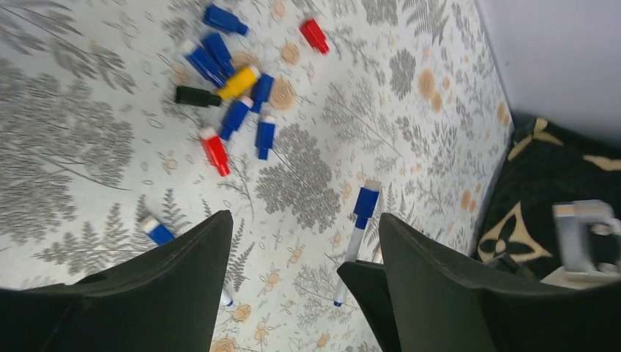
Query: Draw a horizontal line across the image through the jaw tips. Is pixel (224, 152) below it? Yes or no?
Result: No
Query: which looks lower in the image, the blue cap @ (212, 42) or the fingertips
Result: The fingertips
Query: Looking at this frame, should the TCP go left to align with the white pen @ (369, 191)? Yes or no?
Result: No
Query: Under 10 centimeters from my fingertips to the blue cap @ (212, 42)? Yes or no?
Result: No
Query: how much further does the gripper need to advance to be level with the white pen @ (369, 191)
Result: 2.8 inches
